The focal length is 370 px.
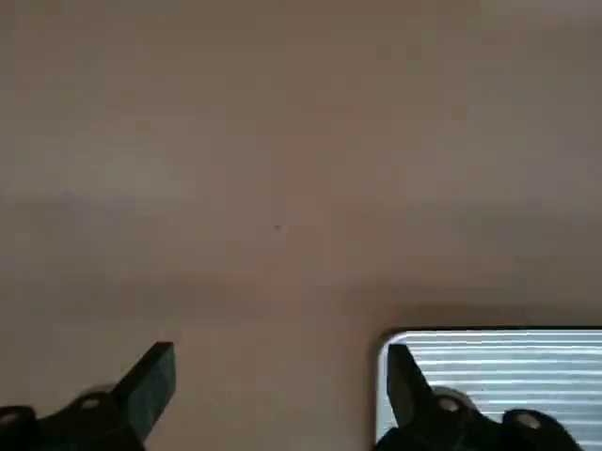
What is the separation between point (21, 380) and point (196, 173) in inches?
9.91

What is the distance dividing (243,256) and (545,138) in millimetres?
286

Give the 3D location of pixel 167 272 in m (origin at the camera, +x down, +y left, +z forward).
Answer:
(0.038, 0.121, 0.326)

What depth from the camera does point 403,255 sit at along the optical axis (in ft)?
1.07

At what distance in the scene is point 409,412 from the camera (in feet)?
0.35

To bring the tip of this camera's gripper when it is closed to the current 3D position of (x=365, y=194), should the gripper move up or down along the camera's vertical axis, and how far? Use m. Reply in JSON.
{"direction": "up", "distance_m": 0.082}

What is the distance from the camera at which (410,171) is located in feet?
1.05

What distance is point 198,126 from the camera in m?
0.32

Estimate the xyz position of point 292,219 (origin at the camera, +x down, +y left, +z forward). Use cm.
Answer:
(-1.0, 0.9, 32.3)

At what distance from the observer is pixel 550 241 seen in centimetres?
32.6

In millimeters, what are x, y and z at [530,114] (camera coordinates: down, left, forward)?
(-102, -200, 316)

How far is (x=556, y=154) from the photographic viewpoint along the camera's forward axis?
319 millimetres

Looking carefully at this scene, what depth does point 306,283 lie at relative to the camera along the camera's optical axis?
328 millimetres

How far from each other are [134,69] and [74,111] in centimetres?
6.4

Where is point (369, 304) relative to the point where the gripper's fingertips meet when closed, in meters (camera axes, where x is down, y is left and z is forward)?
(0.016, -0.068, 0.174)

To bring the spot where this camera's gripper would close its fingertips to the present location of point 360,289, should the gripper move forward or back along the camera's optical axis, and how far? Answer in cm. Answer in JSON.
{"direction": "forward", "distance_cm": 17.3}

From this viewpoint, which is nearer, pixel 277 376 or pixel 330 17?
pixel 330 17

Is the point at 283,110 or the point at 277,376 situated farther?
the point at 277,376

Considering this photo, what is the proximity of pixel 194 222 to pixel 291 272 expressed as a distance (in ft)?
0.32

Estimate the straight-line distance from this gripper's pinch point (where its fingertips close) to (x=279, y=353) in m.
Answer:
0.19

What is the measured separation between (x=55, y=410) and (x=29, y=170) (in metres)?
0.22

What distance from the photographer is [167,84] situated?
312 millimetres

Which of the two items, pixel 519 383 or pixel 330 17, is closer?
pixel 330 17

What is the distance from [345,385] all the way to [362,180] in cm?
18.8

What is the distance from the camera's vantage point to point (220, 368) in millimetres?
334
